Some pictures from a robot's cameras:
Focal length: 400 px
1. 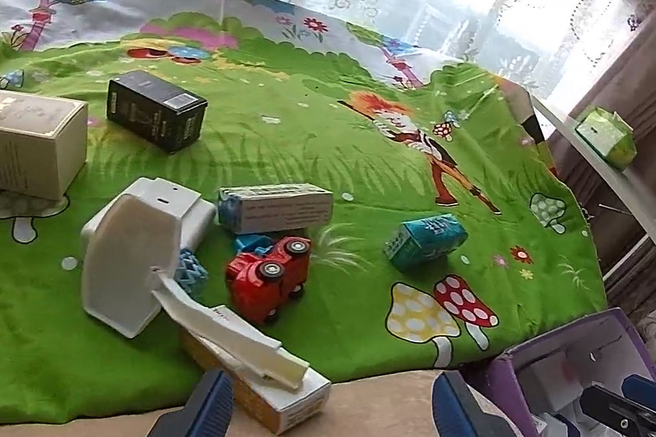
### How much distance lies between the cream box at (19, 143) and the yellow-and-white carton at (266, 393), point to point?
about 210 mm

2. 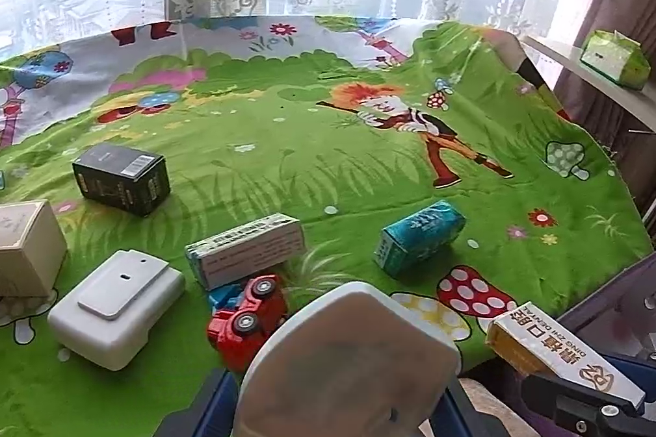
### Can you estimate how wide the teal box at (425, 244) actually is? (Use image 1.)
about 35 mm

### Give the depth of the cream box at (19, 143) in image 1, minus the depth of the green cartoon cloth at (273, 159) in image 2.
-190 mm

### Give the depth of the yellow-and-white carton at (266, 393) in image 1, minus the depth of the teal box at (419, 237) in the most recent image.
-121 mm

